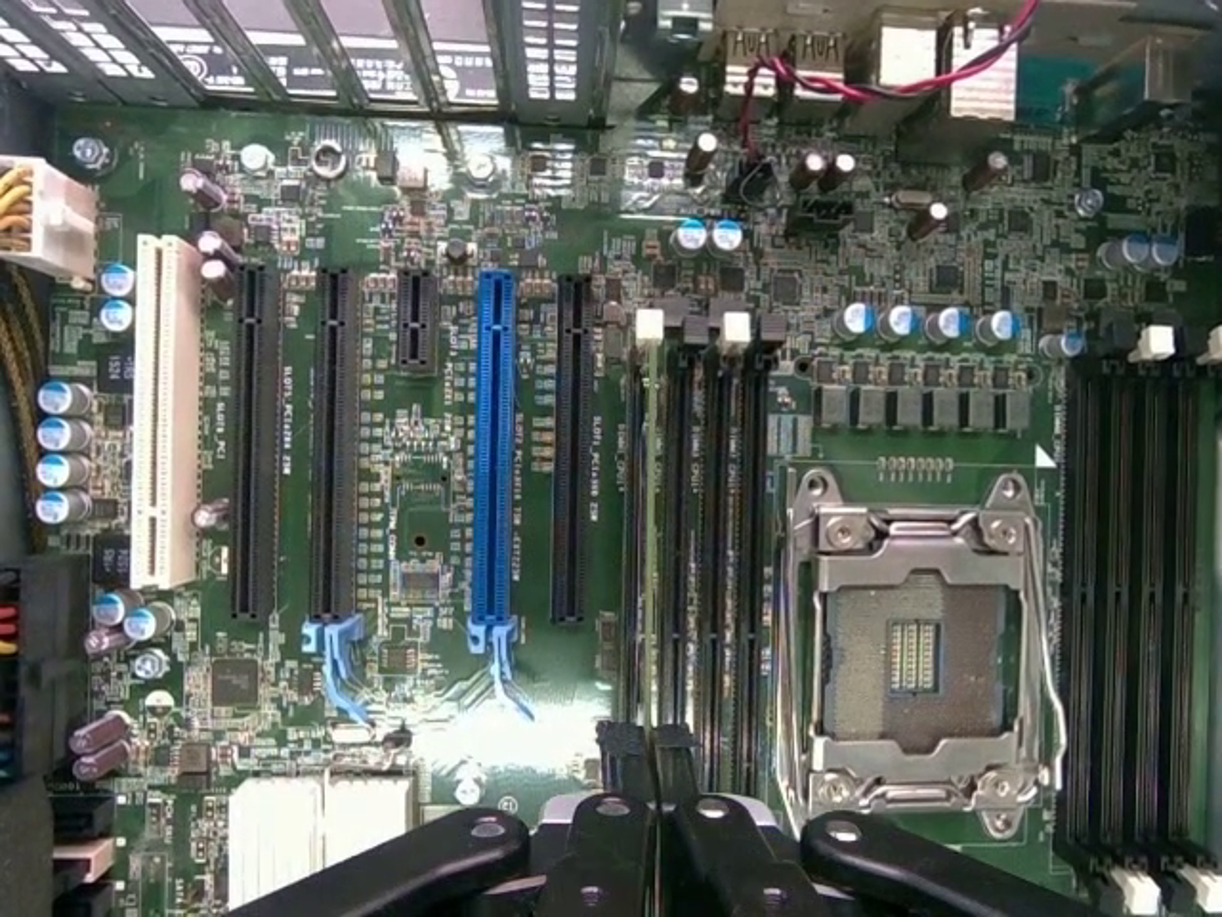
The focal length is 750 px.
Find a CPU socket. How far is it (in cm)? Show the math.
Pixel: (917, 652)
Opposite edges: (915, 810), (924, 506)
Apparent size = sqrt((924 - 915)^2 + (810 - 506)^2) = 304 px
Actual size ≈ 8.4 cm
Distance from the camera = focal length * actual size / apparent size = 750 * 8.4 / 304 = 20.7 cm
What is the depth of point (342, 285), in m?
0.194
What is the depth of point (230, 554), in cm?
19.3
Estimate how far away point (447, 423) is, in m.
0.201
